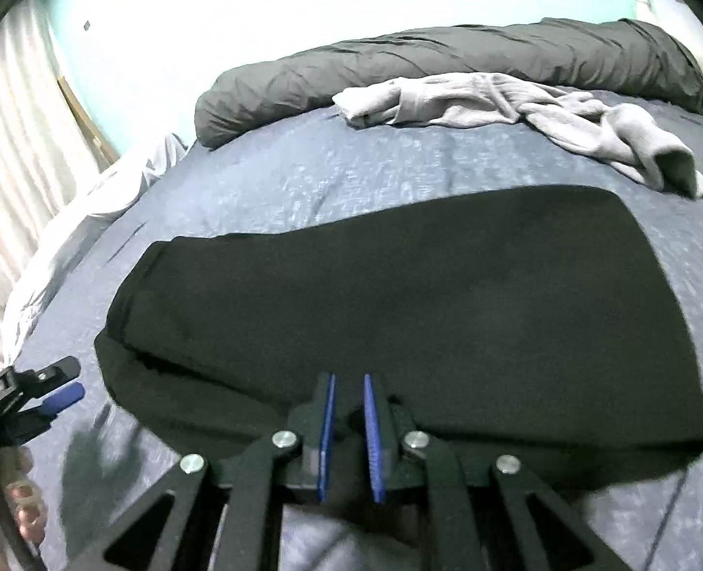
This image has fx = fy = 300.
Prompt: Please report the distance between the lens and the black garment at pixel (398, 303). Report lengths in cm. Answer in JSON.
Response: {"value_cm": 16.7}

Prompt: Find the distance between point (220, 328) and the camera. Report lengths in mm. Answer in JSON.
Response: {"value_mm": 191}

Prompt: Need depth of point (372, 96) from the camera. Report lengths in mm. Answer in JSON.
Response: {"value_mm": 466}

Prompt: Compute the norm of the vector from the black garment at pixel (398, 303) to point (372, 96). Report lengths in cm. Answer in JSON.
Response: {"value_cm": 46.5}

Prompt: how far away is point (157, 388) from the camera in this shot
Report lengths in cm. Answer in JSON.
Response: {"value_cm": 18.2}

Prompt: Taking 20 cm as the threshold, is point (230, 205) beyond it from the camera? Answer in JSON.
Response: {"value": true}

